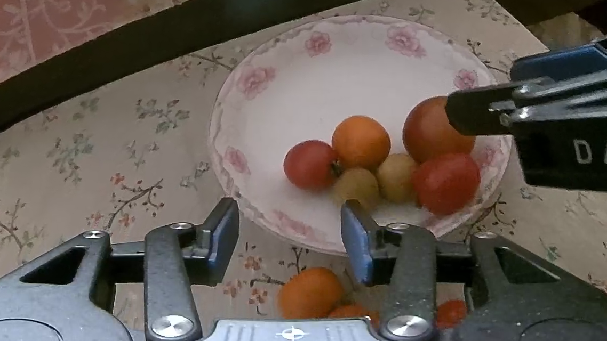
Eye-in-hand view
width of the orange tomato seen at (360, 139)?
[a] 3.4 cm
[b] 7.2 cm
[a] 3.4 cm
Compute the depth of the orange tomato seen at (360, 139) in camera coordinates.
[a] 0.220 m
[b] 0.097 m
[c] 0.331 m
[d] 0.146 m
[a] 0.220 m
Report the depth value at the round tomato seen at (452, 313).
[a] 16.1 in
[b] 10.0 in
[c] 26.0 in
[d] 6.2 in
[d] 6.2 in
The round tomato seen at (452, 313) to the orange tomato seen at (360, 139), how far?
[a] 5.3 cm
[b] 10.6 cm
[b] 10.6 cm
